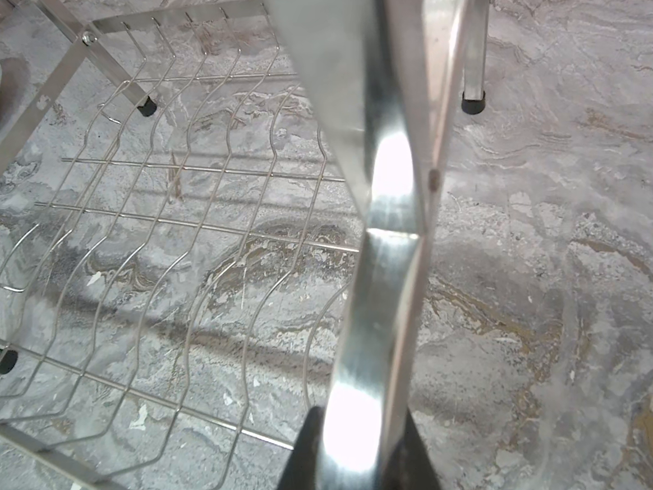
Question: In this wrist-cam shot, is the dish rack at x=198, y=294 on the left or the right side of the fingers?
Answer: Left

Question: In the direction the fingers point, how far is the dish rack at x=198, y=294 ahead of the jaws, in mm? Roughly is fine. Say it as you would aloud.
Answer: One hundred forty-eight millimetres

